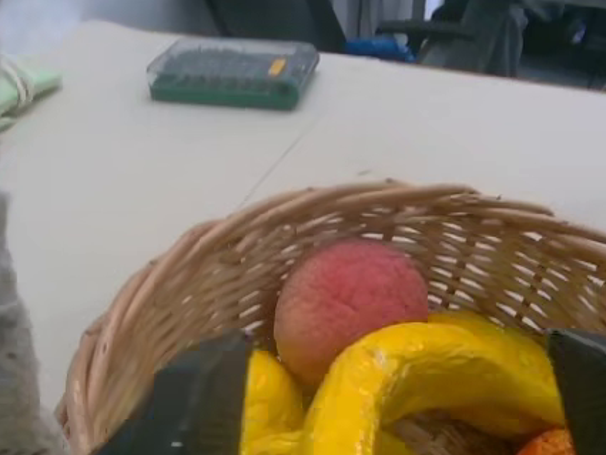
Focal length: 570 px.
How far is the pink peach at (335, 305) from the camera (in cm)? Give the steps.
Physical span ~ 6.2 cm
Edge pixels: (276, 341), (412, 261)
Span in pixels = sqrt((412 - 276)**2 + (341 - 261)**2) = 158 px
Depth = focal length * physical span / span in pixels = 570 * 6.2 / 158 = 22.4 cm
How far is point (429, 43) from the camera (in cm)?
113.0
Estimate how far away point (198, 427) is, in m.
0.072
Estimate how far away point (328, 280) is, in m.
0.216
